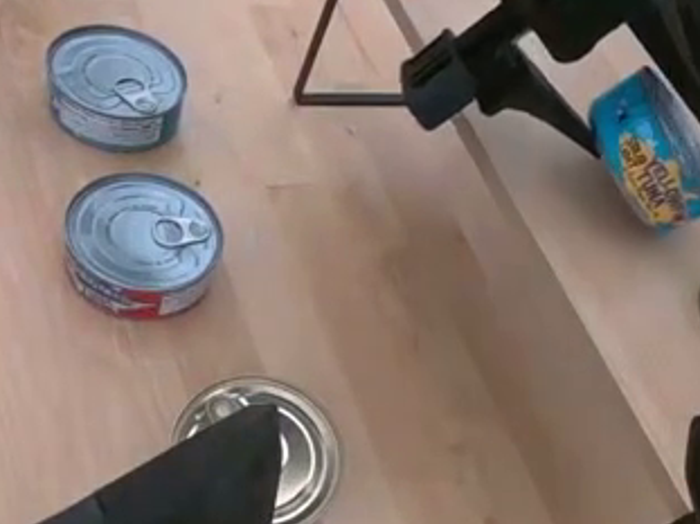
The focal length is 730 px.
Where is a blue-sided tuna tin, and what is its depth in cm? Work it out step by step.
Location: (113, 70)
Opposite edges: (50, 88), (185, 88)
Span in pixels = 185 - 50 = 135 px
Physical span: about 8.2 cm
Depth = focal length * physical span / span in pixels = 730 * 8.2 / 135 = 44.3 cm
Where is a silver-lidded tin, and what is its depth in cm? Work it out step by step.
Location: (142, 226)
Opposite edges: (68, 246), (221, 246)
Span in pixels = 221 - 68 = 153 px
Physical span: about 8.2 cm
Depth = focal length * physical span / span in pixels = 730 * 8.2 / 153 = 39.1 cm
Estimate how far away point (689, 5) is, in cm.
32.5
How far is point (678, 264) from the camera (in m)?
0.399
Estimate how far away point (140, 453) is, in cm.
37.8
